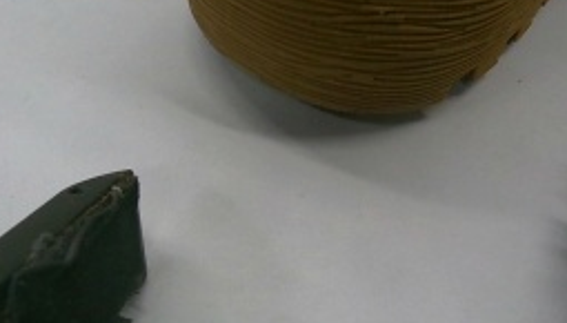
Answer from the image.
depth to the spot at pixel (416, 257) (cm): 10
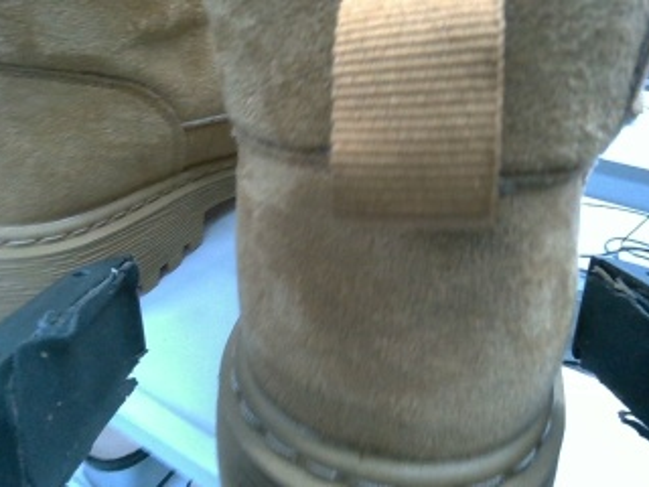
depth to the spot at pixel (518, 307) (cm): 6
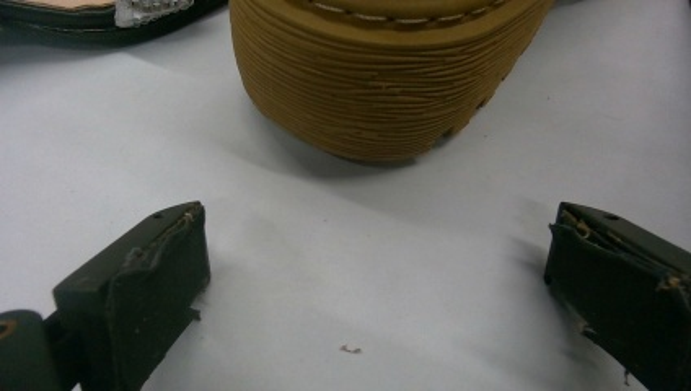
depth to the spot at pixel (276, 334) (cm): 9
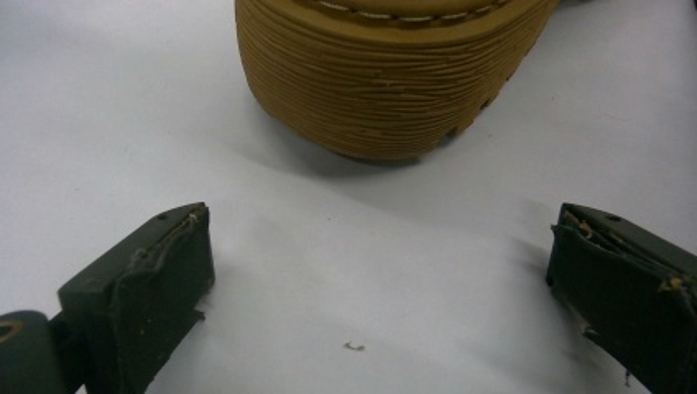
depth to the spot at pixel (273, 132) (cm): 13
